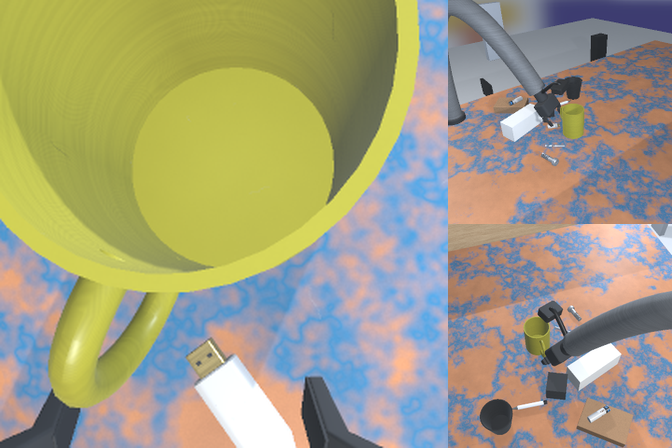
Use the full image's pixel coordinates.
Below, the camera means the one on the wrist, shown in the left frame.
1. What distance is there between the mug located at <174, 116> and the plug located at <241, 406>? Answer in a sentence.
The mug located at <174, 116> and the plug located at <241, 406> sit about 10.5 centimetres from each other.
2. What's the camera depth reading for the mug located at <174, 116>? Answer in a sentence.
Looking through the camera, the mug located at <174, 116> is about 18.1 centimetres away.
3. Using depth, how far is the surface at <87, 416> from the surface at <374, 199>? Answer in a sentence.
The surface at <374, 199> lies at a distance from the surface at <87, 416> of about 13.2 centimetres.
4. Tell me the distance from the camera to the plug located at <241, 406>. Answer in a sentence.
Measured from the camera, the plug located at <241, 406> is 16.2 centimetres away.
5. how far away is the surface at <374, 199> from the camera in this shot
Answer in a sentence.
In camera coordinates, the surface at <374, 199> has a depth of 17.4 centimetres.
